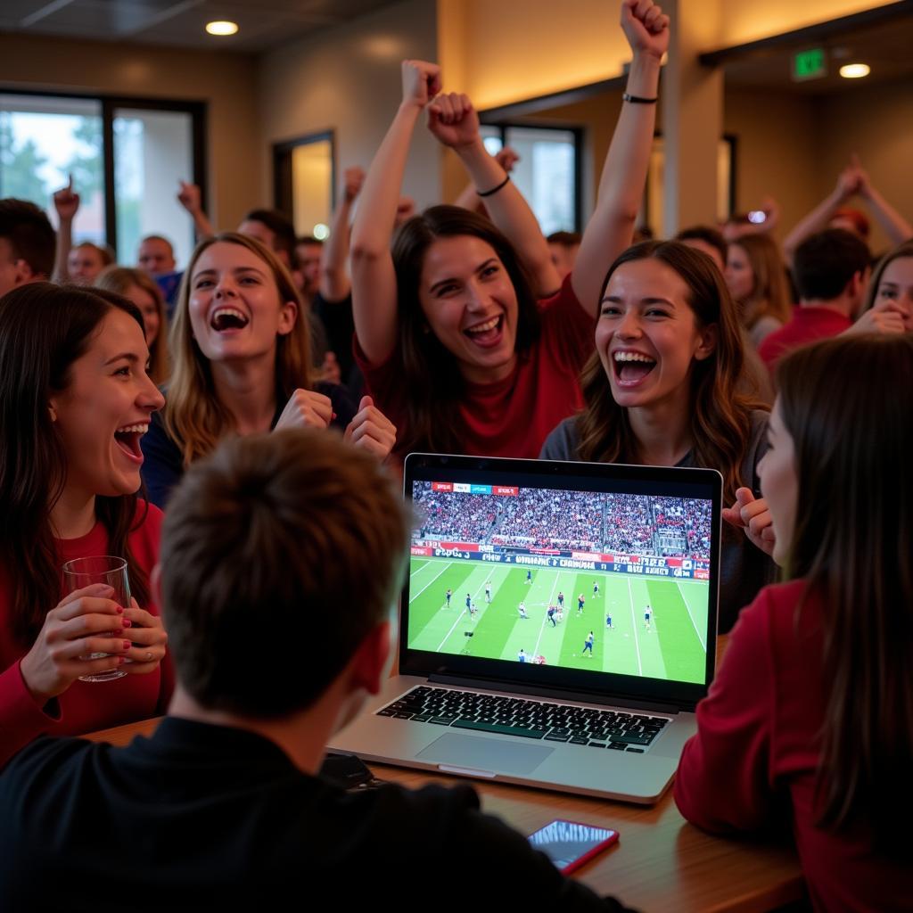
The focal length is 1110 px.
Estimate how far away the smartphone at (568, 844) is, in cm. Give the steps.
Opposite edges: (557, 868), (614, 829)
Physical span across the view: about 7.7 cm
Apparent span = sqrt((614 - 557)^2 + (868 - 829)^2) = 69 px
Distance from the camera = focal length * physical span / apparent span = 1110 * 7.7 / 69 = 123.9 cm
